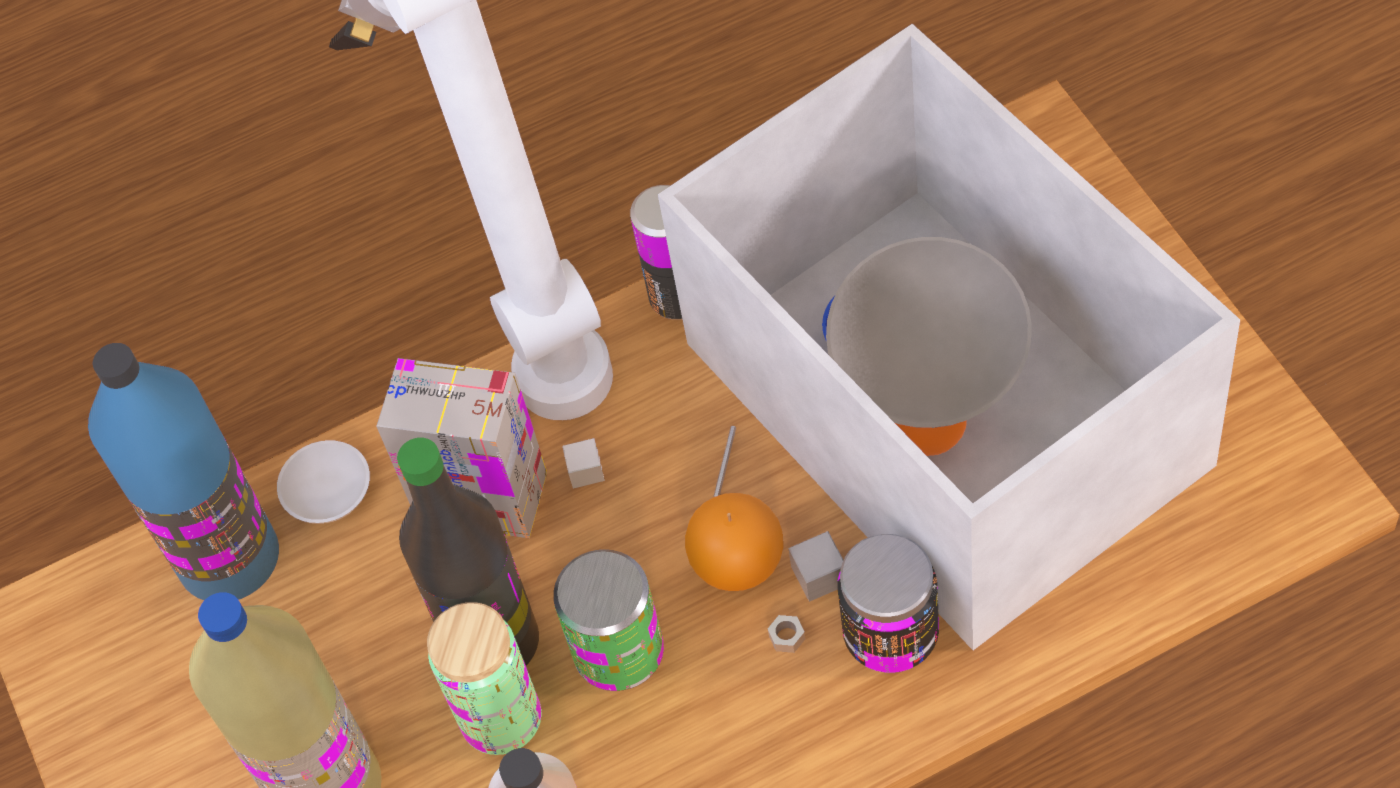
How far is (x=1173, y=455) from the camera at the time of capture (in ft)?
6.171

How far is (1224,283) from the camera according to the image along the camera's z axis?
2938 mm

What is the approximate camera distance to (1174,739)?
8.652 feet

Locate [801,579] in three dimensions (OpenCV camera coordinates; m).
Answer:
(0.082, 0.149, 1.923)

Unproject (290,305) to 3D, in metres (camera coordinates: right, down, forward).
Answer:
(-0.525, -0.113, 3.065)

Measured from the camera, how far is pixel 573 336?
196.6 cm

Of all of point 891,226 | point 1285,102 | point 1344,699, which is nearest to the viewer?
point 891,226

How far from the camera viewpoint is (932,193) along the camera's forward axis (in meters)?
2.101

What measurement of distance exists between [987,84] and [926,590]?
1.446 m

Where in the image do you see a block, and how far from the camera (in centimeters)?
(816, 565), 191.1 centimeters

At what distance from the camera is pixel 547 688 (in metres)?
1.918

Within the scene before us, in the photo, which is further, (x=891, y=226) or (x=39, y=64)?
(x=39, y=64)

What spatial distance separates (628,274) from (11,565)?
83.8cm

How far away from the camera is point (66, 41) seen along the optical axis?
10.957 ft

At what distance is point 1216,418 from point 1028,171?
24.6 cm

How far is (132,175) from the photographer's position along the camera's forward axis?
10.508 ft

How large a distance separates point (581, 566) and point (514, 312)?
0.747 ft

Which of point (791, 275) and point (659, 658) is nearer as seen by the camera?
point (659, 658)

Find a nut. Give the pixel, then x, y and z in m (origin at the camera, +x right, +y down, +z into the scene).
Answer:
[784, 624], at (0.068, 0.185, 1.918)
